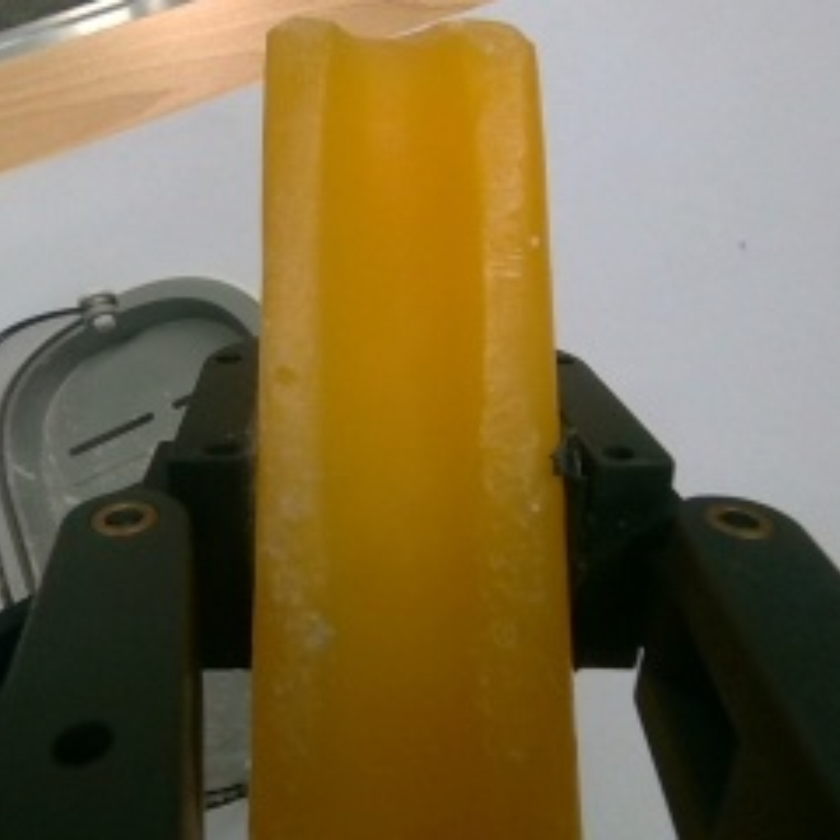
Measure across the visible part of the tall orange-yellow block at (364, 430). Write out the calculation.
Physical size ≈ 3.2 cm
Edges: (260, 430), (558, 430)
Size in pixels = 558 - 260 = 298 px
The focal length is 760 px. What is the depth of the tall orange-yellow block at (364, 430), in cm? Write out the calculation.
Distance = focal length × physical size / size in pixels = 760 × 3.2 / 298 = 8.2 cm
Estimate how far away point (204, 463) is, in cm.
8.1
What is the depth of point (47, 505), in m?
0.20
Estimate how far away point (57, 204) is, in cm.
25.3
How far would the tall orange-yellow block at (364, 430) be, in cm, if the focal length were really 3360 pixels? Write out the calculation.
Distance = focal length × physical size / size in pixels = 3360 × 3.2 / 298 = 36.1 cm
